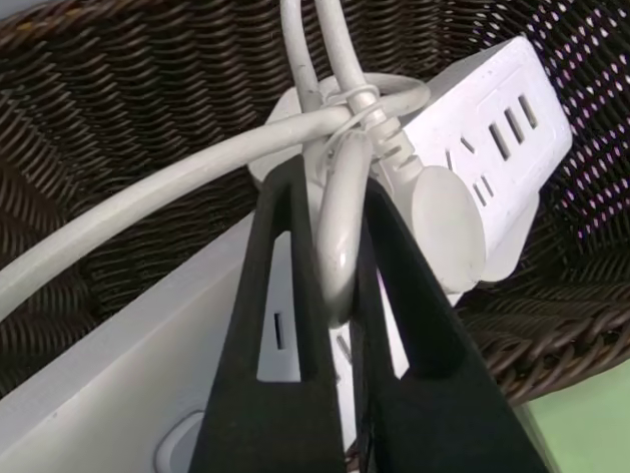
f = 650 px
Depth comparison of point (626, 294) and point (34, 176): the farther is point (34, 176).
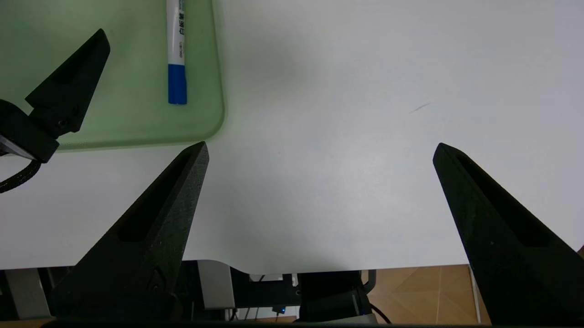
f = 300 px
Depth comparison of point (35, 162) and point (299, 55): the farther is point (299, 55).
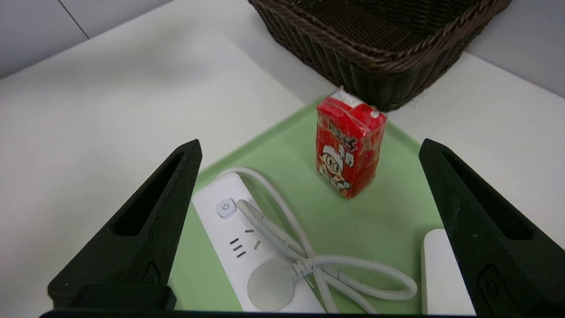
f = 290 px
Depth comparison of point (455, 183) and point (56, 242): the farther is point (56, 242).
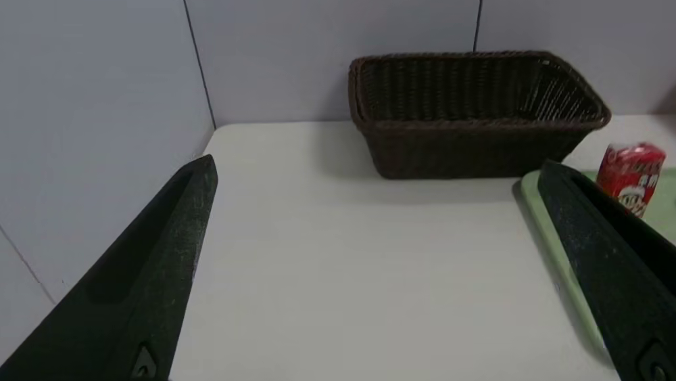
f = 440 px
Depth comparison of point (32, 140) and point (656, 332): the farther is point (32, 140).
